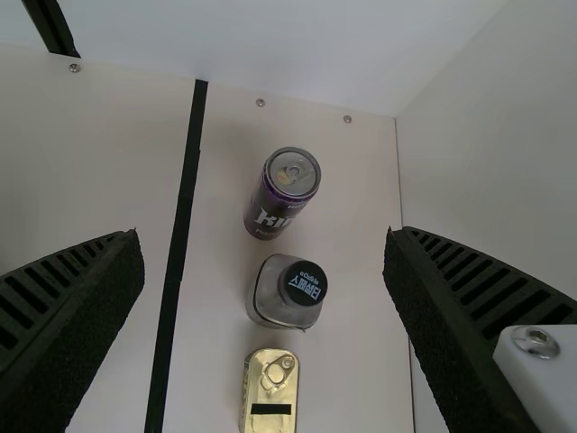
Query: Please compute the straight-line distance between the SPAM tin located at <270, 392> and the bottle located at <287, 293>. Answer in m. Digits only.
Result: 0.149
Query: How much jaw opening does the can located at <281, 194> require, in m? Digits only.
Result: 0.051
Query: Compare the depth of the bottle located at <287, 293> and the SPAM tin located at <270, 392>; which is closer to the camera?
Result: bottle
